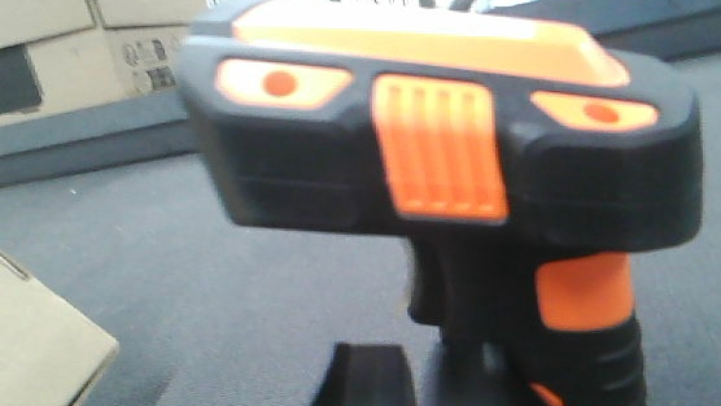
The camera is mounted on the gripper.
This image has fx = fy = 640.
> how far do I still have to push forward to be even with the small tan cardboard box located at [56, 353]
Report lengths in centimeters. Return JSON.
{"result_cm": 14.7}
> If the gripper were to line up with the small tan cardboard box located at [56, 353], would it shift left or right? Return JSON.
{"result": "left"}
